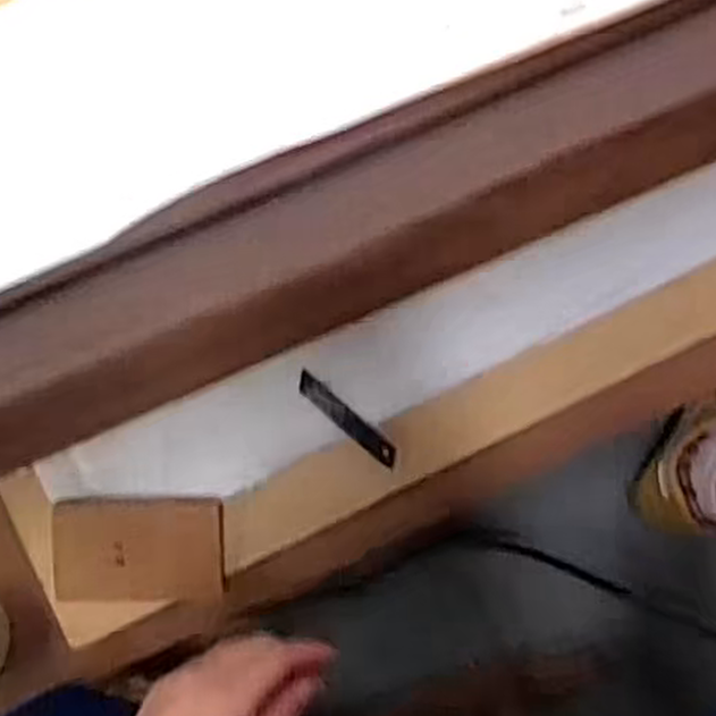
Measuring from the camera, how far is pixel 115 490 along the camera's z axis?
71.9 centimetres

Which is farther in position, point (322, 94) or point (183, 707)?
point (322, 94)

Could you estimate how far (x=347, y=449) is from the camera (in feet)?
2.377

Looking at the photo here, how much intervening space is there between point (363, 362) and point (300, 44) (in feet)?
0.912

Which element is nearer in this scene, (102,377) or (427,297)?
(102,377)

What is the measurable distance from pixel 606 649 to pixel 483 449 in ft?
0.839

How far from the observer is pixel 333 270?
0.455 meters

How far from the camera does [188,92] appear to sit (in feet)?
2.533

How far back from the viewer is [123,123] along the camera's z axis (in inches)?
30.42

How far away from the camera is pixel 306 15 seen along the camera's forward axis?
76.0cm

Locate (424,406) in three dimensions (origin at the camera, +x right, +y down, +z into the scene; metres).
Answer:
(0.054, 0.039, 0.721)

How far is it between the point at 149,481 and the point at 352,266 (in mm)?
347

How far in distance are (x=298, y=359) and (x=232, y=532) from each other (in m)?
0.152

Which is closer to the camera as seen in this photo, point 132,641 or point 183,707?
point 183,707

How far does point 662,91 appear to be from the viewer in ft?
1.450

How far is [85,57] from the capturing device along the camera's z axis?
76.9 centimetres

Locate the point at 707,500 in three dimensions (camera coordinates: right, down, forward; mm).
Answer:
(320, 131, 825)

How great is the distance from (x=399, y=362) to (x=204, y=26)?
1.099ft

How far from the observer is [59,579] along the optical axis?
710mm

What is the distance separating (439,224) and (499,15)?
380 millimetres

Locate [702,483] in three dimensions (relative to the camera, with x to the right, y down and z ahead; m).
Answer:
(0.319, 0.117, 0.834)
